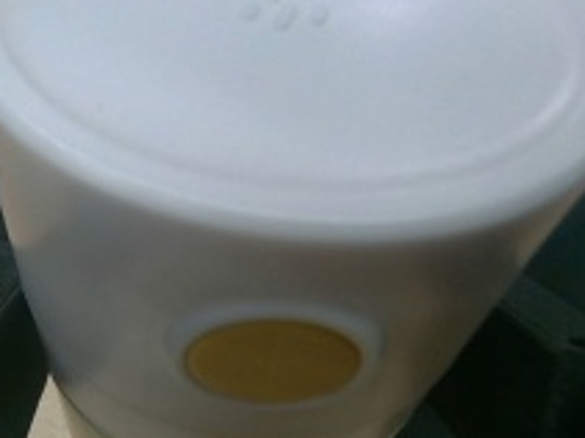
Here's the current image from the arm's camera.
What is the true 3D distance from pixel x=286, y=234 to pixel x=519, y=370?
A: 0.049 m B: 0.026 m
Answer: A
For this image, is pixel x=273, y=206 less than 0.1 m away from the camera?
A: No B: Yes
Answer: B
Which is further off, pixel x=286, y=234 or pixel x=514, y=383?
A: pixel x=286, y=234 B: pixel x=514, y=383
Answer: B
From the camera's point of view, which is nearer: pixel x=519, y=370 or pixel x=578, y=206?
A: pixel x=519, y=370 B: pixel x=578, y=206
Answer: A
Distance of pixel x=273, y=206 relative to pixel x=514, y=383?
A: 0.233 m B: 0.051 m C: 0.140 m D: 0.085 m
Answer: B
